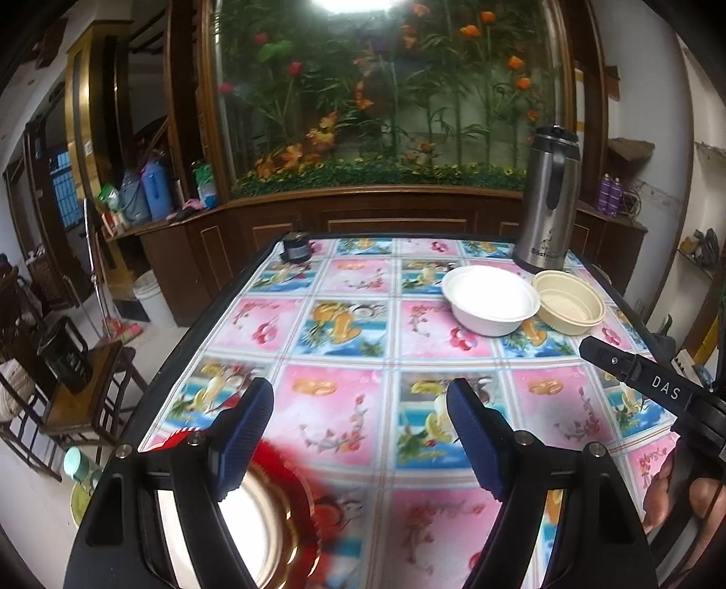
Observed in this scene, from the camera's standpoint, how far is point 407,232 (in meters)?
0.641

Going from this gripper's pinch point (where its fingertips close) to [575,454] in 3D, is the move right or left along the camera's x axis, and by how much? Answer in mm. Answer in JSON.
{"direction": "right", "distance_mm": 67}

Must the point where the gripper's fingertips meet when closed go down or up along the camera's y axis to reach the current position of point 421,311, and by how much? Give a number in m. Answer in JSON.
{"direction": "up", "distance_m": 0.028}

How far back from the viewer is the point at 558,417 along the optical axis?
0.781 feet

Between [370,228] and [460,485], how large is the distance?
118.8 centimetres

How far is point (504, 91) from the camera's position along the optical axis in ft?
2.829

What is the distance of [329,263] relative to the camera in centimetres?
55.7

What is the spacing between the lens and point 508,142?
3.360 ft

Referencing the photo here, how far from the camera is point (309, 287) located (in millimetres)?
486

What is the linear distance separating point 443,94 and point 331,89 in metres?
0.494

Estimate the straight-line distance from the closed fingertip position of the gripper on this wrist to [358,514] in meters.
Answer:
0.154

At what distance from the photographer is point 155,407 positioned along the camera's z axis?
28.0cm

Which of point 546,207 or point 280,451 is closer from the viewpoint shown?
point 280,451

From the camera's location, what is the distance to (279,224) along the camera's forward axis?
128.9 cm

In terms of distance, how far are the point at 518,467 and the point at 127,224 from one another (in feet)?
6.304

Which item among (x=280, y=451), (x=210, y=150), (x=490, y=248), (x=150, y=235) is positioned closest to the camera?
(x=280, y=451)

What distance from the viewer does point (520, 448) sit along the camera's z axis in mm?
66

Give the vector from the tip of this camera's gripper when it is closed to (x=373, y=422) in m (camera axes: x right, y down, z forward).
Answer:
(0.014, 0.084, 0.138)

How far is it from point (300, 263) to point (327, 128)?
2.741 ft

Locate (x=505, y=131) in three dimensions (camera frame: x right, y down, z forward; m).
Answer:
(0.685, -0.828, 0.993)

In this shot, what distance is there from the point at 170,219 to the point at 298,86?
3.017 feet

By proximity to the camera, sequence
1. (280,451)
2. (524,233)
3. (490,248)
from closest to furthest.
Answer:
(280,451), (524,233), (490,248)

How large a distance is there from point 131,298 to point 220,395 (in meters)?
1.944

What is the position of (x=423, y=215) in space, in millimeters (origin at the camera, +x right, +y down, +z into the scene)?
(287, -416, 1199)

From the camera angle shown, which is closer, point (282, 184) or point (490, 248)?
point (490, 248)

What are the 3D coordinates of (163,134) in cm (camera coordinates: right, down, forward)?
(-123.1, -108.1, 117.1)

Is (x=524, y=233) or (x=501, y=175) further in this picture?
(x=501, y=175)
